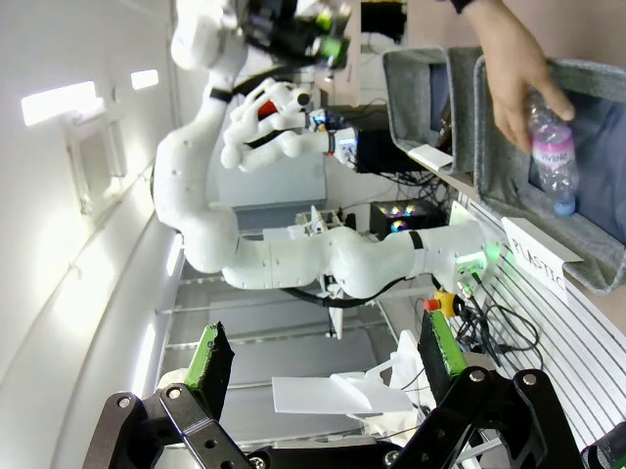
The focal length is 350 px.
[INFO] excess range of the surface at [130, 362] relative to the surface at [608, 173] (feet): 7.2
[INFO] closer one (the surface at [413, 201], the surface at [290, 195]): surface at [413, 201]
[INFO] closer to viewer the surface at [29, 419] vs the surface at [232, 419]: surface at [29, 419]
[INFO] camera range to the surface at [190, 434] (feet): 0.3
